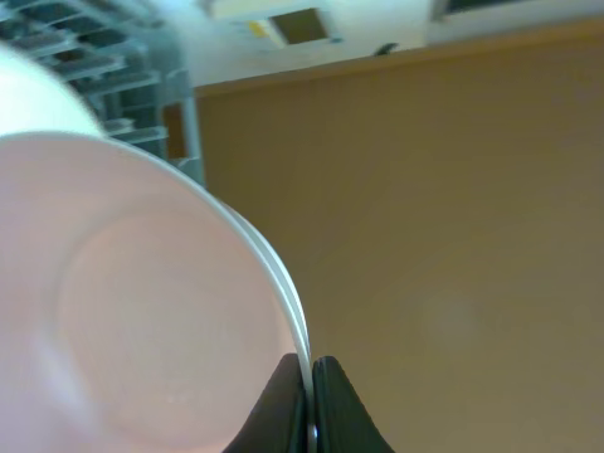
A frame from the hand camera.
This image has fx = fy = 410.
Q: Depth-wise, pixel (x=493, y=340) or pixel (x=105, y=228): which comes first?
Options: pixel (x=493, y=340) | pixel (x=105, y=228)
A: pixel (x=105, y=228)
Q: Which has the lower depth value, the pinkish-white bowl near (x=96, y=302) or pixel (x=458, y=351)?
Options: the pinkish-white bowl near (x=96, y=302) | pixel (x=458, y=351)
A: the pinkish-white bowl near (x=96, y=302)
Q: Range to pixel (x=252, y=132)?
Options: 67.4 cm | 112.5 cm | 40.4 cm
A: 67.4 cm
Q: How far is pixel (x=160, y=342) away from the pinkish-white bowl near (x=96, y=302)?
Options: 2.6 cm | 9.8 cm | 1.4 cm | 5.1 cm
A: 2.6 cm
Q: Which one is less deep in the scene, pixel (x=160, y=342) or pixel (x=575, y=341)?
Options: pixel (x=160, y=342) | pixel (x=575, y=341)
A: pixel (x=160, y=342)
